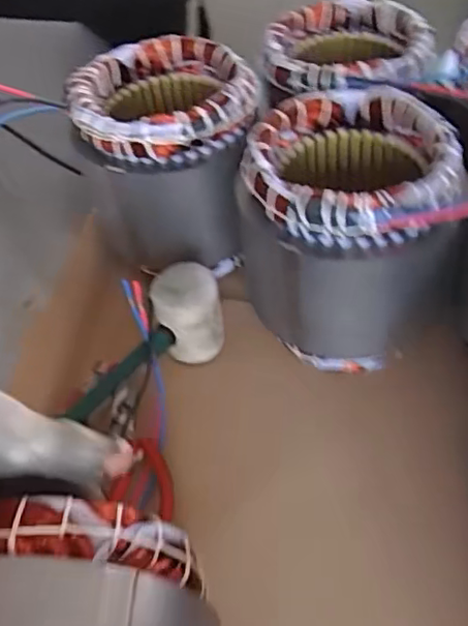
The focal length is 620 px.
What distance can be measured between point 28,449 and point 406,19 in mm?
442

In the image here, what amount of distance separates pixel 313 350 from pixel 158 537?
20.9 cm

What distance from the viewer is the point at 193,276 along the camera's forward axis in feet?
1.456

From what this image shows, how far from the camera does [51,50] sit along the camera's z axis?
0.653 meters

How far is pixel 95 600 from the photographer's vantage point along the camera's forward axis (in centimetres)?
24.5

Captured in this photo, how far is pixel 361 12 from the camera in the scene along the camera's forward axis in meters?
0.530

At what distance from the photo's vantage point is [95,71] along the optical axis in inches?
18.94

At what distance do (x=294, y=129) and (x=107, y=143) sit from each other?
0.135m

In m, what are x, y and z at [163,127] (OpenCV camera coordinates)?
(-0.048, -0.129, 0.428)

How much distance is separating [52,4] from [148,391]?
0.436 metres

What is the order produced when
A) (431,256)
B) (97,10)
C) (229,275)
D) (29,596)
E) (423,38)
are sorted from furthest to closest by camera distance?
(97,10)
(229,275)
(423,38)
(431,256)
(29,596)

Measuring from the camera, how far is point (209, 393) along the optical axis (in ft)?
1.579

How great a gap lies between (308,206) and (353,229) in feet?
0.098

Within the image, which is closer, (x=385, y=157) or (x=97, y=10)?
(x=385, y=157)

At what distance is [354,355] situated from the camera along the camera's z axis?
456 mm

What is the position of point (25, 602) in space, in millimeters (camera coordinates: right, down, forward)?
(-73, 102, 239)

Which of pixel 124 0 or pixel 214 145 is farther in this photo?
pixel 124 0

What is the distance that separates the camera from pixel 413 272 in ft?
1.382

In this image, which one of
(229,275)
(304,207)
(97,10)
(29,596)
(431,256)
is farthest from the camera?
(97,10)

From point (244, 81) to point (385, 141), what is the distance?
11.5 cm

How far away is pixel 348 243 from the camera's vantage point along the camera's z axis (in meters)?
0.373

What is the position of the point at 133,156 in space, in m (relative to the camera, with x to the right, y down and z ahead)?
(-0.072, -0.114, 0.450)

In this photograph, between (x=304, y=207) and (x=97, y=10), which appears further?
(x=97, y=10)
